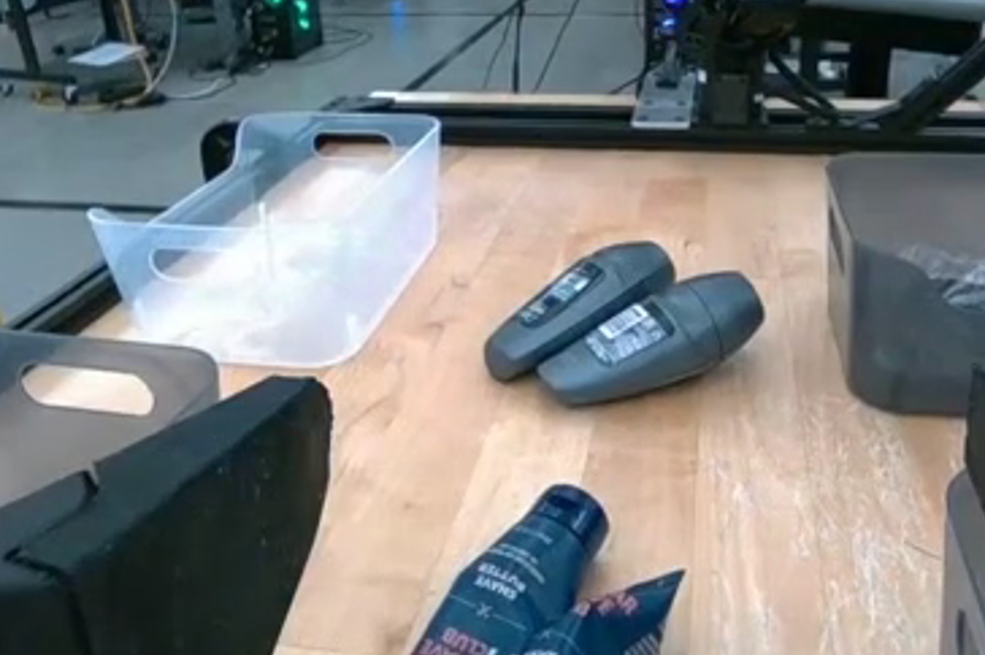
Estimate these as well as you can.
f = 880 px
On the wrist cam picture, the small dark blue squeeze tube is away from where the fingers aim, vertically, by 14.7 cm down.
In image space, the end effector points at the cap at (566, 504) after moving down.
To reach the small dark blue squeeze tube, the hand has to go left.
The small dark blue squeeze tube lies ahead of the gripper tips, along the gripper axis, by 12.8 cm.
